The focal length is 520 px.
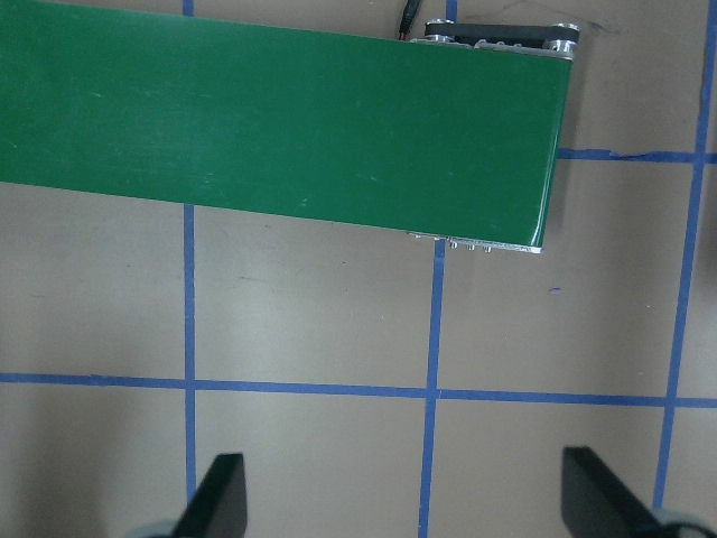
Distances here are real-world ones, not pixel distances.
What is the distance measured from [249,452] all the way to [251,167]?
11.68 inches

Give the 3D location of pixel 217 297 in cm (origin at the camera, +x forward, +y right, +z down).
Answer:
(51.6, -14.7, 3.2)

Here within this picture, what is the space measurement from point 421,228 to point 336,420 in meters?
0.228

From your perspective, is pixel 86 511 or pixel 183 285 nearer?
pixel 183 285

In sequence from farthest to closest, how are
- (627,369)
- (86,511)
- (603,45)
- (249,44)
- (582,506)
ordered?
1. (86,511)
2. (627,369)
3. (603,45)
4. (249,44)
5. (582,506)

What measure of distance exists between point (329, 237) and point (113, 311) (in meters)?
0.231

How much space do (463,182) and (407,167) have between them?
0.156ft

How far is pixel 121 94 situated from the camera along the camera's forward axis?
0.427 m

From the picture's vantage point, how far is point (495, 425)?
0.527 metres

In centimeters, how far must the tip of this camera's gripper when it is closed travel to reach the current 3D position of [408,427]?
38.6

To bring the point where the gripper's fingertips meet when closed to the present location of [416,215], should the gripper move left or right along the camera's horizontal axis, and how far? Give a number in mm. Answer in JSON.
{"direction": "right", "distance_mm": 31}

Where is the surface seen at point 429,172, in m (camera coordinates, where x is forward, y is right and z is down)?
(0.425, 0.053, -0.077)

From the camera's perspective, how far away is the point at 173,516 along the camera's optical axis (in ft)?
1.802

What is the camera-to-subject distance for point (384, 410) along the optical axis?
528 millimetres

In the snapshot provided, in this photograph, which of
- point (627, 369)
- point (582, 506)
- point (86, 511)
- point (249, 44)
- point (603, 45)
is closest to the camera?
point (582, 506)

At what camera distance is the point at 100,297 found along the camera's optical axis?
0.518m

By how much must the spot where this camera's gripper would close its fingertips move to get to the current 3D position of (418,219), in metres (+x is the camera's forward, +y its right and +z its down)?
(0.269, 0.033, -0.098)

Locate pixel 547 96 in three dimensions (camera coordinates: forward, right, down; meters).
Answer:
(0.416, 0.146, -0.136)

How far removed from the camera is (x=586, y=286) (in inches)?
19.93

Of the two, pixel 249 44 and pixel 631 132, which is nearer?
pixel 249 44

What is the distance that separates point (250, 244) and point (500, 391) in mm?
290

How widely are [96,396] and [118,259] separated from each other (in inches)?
5.74

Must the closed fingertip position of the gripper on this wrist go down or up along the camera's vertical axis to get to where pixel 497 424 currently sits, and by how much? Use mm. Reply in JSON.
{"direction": "down", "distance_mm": 102}

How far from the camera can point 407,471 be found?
53.6 cm

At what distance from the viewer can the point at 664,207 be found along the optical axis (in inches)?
19.47

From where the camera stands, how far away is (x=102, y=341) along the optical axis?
524 mm
